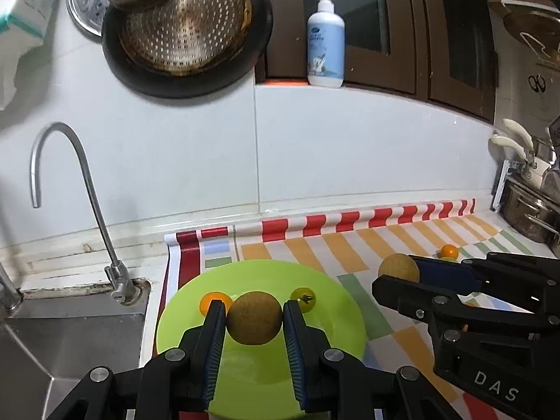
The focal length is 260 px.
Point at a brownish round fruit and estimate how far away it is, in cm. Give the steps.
Pixel: (255, 315)
Opposite edges: (254, 291), (254, 345)
Size in pixels = 345 - 291 = 54 px
Actual size ~ 2.6 cm
Depth = focal length * actual size / size in pixels = 260 * 2.6 / 54 = 12.5 cm
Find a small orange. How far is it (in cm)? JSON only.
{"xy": [449, 251], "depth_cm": 33.8}
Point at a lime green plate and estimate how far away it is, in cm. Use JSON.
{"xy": [253, 390], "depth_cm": 20.1}
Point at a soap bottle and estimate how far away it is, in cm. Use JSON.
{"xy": [324, 77], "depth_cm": 32.8}
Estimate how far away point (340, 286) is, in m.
0.30
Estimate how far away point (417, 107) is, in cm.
35.7
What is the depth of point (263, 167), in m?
0.38
